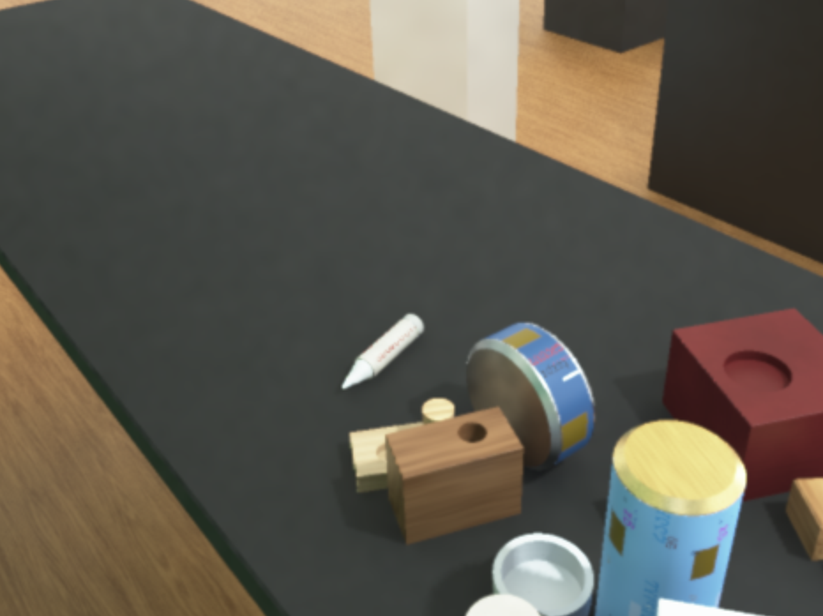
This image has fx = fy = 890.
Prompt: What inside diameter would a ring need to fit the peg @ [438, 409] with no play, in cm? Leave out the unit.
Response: 1.9

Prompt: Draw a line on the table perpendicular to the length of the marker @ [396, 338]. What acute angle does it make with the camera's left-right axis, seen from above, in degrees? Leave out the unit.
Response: 36

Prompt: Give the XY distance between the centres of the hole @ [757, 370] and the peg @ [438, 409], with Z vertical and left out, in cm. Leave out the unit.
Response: 19.0

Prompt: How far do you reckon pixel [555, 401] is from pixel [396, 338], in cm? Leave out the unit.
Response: 16.9

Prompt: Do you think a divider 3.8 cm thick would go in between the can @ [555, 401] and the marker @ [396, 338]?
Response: Yes.

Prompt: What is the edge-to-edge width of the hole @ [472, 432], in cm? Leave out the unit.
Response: 1.7

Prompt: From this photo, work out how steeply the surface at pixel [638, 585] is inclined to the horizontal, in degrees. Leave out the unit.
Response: 90

